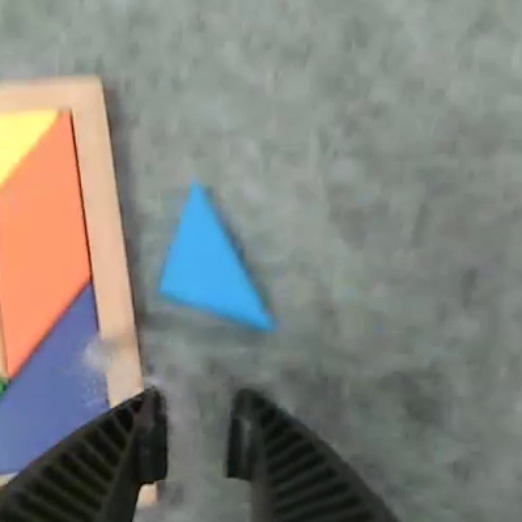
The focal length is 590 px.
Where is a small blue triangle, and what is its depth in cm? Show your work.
Pixel: (206, 278)
Edges: (162, 293), (237, 254)
Apparent span = √((237 − 162)² + (293 − 254)²) = 85 px
Real span ≈ 2.5 cm
Depth = focal length × real span ÷ apparent span = 590 × 2.5 ÷ 85 = 17.4 cm
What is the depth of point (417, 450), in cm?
18.0
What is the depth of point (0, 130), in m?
0.17
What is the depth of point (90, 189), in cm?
16.9
